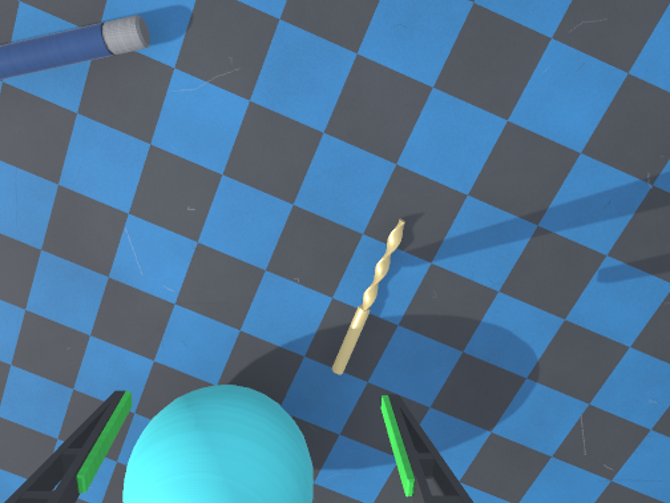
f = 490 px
distance left right from fingers to the drill bit at pixel (367, 301)? Give it in cm.
right 4.1
distance left right from fingers to the ball at pixel (218, 489)? Give it in cm.
left 1.2
distance left right from fingers to the pen at pixel (37, 55)? Give it in cm.
left 7.7
distance left right from fingers to the spot at (552, 159)? Give it in cm.
right 10.6
distance left right from fingers to the spot at (634, 217)? Give it in cm.
right 13.9
How far ahead of your fingertips is the pen at pixel (37, 55), counting only the way the gripper faces? Give it in cm.
4.8
Give the along-axis distance from the fingertip plane to the drill bit at pixel (367, 301). Give it in cm.
4.8
Up-down offset from the TCP line to the spot at (552, 159), per the wrist camera? Give it in cm.
up 7.0
